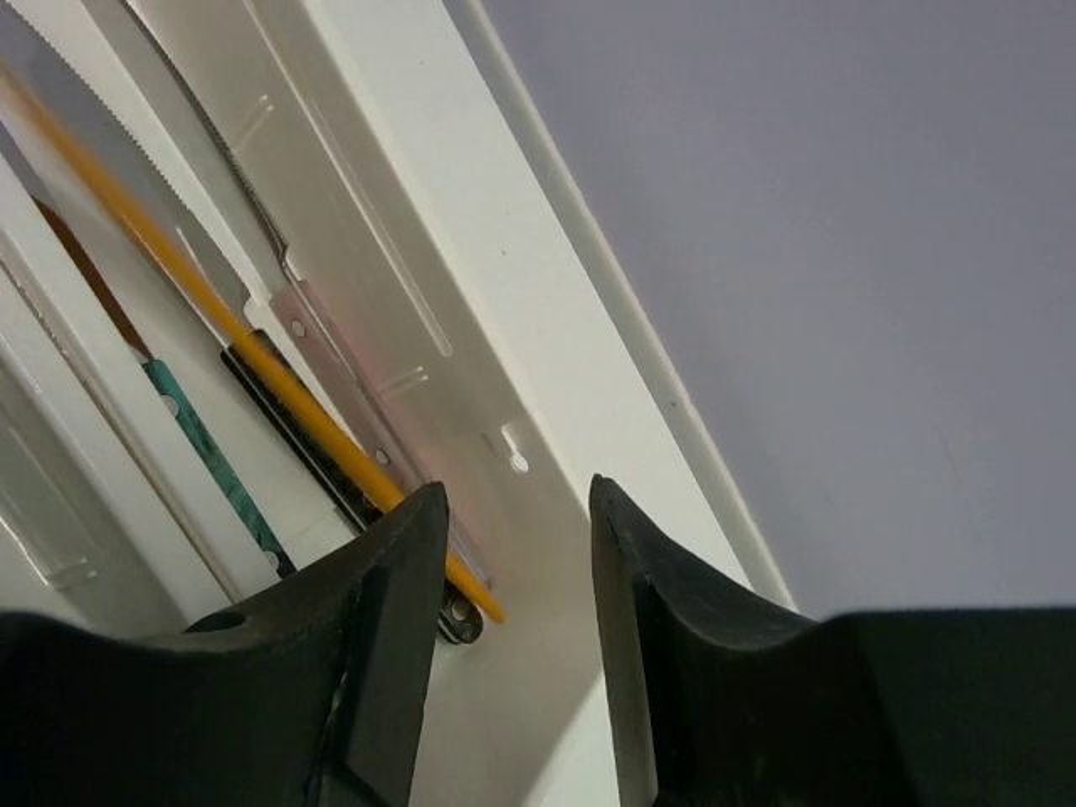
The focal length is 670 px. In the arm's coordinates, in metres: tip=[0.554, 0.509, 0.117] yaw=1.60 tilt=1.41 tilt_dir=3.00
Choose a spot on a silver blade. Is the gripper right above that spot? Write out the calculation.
Silver blade: at (42, 71)
Where the gripper would land: (353, 551)
Offset right in the image ~ -0.107 m
Offset up in the image ~ 0.103 m
Image right, in the arm's axes = (cos(yaw), sin(yaw)) = (cos(1.60), sin(1.60)) = (-0.029, 1.000)
Image up, in the arm's axes = (-sin(yaw), cos(yaw)) = (-1.000, -0.029)
Move = offset right * image right + offset up * image up = -0.107 * (-0.029, 1.000) + 0.103 * (-1.000, -0.029) = (-0.100, -0.110) m
Goal = tip + move = (0.554, 0.509) + (-0.100, -0.110) = (0.454, 0.399) m
Length of the move = sqrt((-0.100)**2 + (-0.110)**2) = 0.149 m
Lined up (within 0.02 m)? 0.149 >= 0.02, so no
